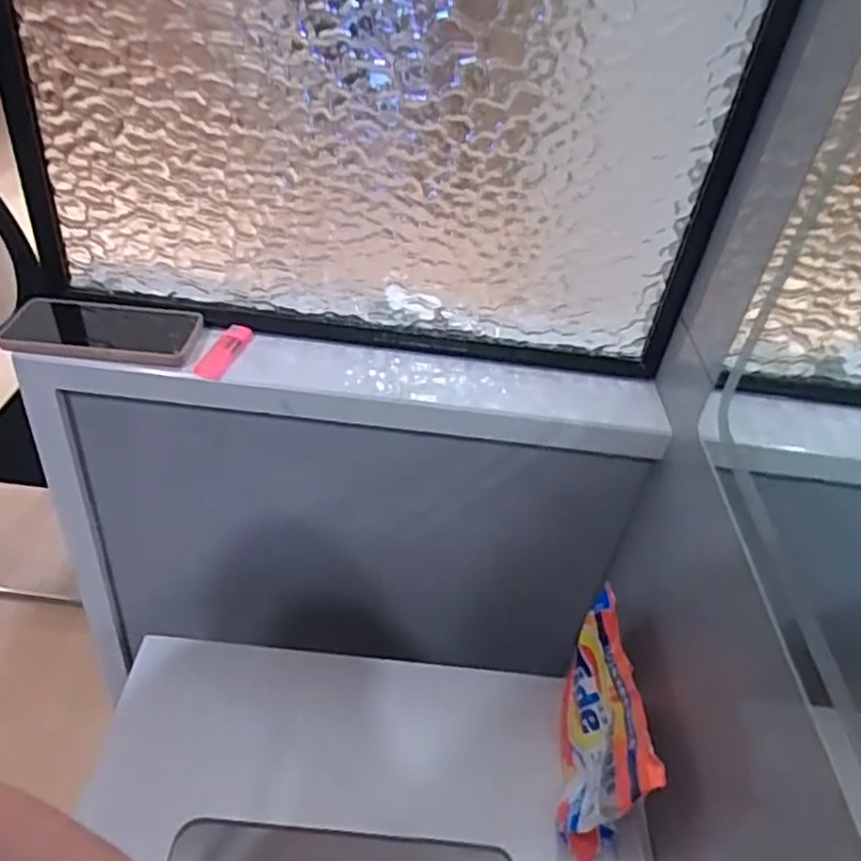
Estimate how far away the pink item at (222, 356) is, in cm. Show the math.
Endpoints: (246, 326), (201, 377)
True span ≈ 6.3 cm
Span in pixels = √((246 - 201)² + (377 - 326)²) = 68 px
Focal length ≈ 720 px
Distance = focal length · true span / span in pixels = 720 · 6.3 / 68 = 66.7 cm
